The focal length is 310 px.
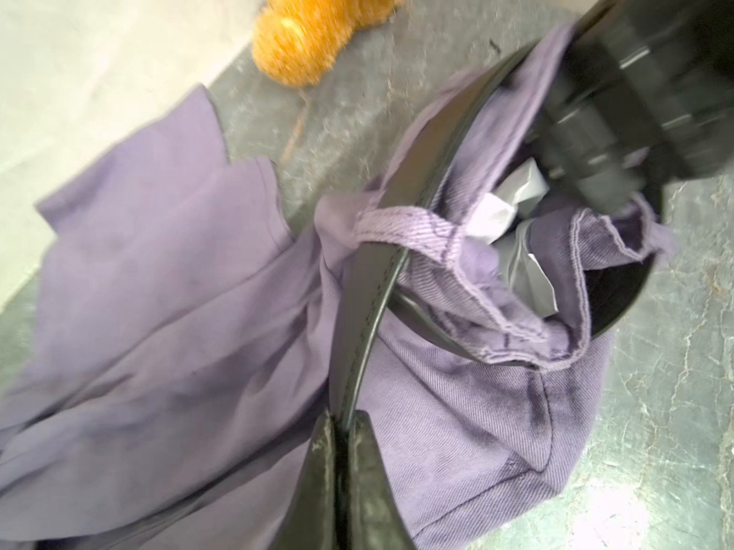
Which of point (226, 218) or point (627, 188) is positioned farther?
point (226, 218)

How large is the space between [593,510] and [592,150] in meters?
0.195

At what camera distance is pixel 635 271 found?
16.6 cm

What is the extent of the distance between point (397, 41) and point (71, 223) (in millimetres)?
409

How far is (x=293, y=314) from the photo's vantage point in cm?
24.6

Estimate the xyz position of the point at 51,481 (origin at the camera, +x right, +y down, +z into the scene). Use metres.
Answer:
(-0.220, 0.134, 0.203)

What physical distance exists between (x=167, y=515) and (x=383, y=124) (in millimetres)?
344

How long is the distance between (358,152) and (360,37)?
0.532 feet

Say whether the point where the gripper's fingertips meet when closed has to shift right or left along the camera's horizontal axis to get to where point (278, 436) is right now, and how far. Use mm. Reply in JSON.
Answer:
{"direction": "left", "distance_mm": 55}

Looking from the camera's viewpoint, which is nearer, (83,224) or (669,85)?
(669,85)

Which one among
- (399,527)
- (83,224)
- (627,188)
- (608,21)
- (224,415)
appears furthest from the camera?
(83,224)

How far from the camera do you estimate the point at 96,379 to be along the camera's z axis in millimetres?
228

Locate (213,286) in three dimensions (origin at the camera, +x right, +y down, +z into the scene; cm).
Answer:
(-13.0, 0.8, 25.1)

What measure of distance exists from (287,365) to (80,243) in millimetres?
260

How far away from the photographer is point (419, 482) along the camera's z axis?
0.183 metres

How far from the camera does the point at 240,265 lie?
256 millimetres

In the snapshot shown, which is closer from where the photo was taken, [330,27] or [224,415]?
[224,415]

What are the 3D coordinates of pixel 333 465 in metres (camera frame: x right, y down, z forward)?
(-0.009, 0.044, 0.078)

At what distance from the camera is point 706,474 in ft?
0.650

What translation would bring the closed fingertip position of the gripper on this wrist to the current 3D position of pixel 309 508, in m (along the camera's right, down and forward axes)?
(-0.005, 0.000, -0.030)

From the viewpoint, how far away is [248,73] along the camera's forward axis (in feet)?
1.204

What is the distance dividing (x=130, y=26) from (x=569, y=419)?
1.610ft

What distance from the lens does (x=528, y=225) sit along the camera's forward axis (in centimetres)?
15.7

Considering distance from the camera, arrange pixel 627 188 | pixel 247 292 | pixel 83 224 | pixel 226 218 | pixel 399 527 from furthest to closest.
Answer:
pixel 83 224 > pixel 226 218 > pixel 247 292 > pixel 627 188 > pixel 399 527

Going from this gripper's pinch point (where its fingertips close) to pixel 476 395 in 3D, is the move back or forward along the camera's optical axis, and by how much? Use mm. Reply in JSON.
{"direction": "forward", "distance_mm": 92}

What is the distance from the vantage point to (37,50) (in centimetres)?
24.6

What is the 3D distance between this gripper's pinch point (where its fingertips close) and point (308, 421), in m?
0.136
